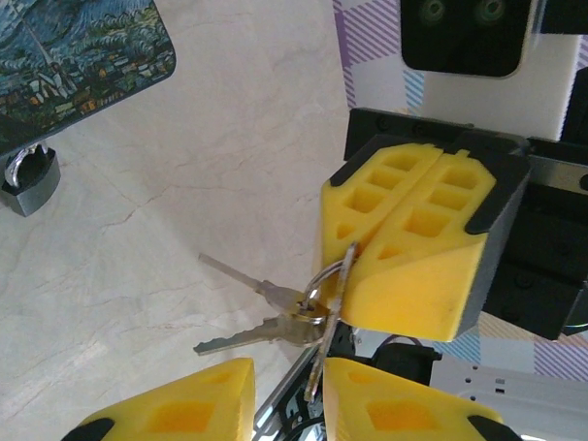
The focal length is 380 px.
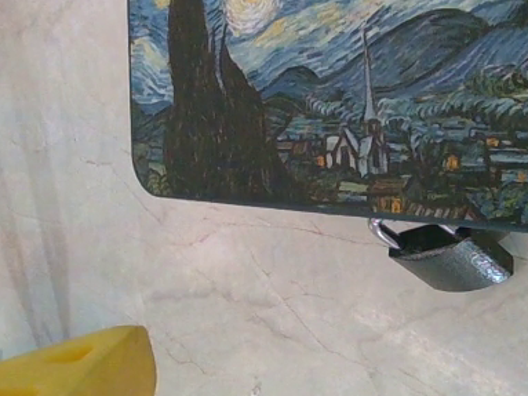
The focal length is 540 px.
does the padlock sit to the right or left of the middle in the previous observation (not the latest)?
left
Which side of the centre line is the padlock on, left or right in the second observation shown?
right
